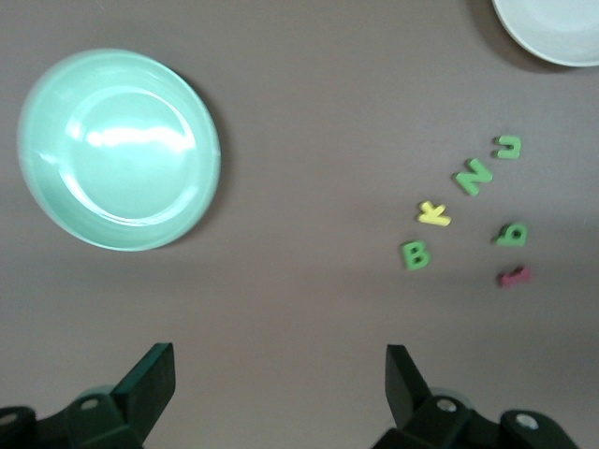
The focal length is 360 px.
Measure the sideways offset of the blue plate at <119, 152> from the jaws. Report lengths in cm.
18.6 centimetres to the left
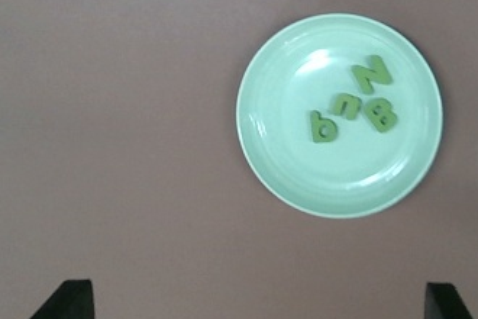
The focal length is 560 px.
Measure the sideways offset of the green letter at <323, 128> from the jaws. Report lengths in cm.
3.9 centimetres to the right
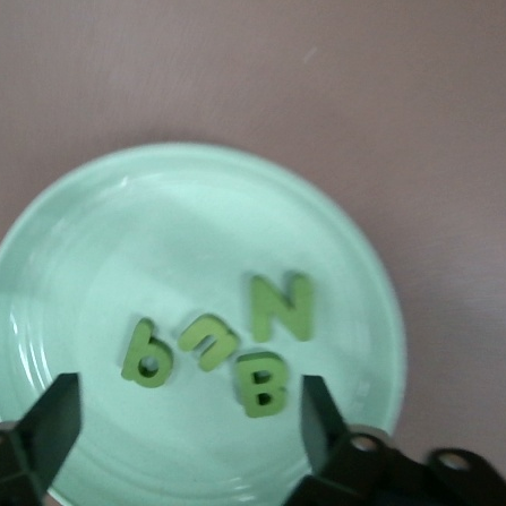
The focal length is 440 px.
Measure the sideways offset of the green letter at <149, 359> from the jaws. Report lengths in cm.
2.5 centimetres to the left
